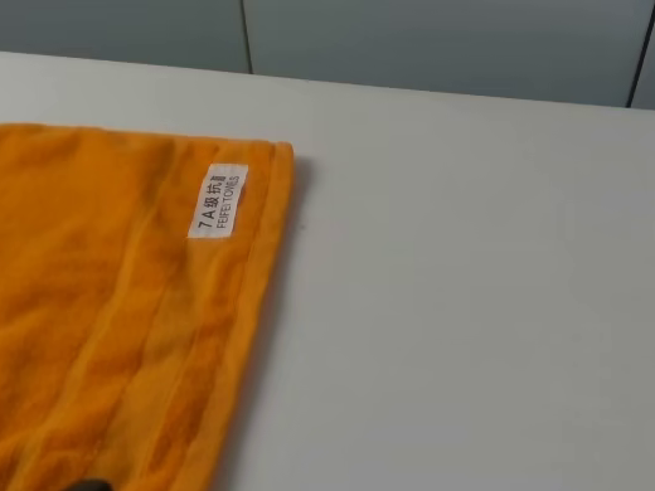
How far is the white label from where the picture was taken (cm)?
52.4
How about the white label, does it exceed 4 cm across? Return a boolean.
False
Distance from the towel at (127,270) to the white label at (214,217) (cm)?
7.0
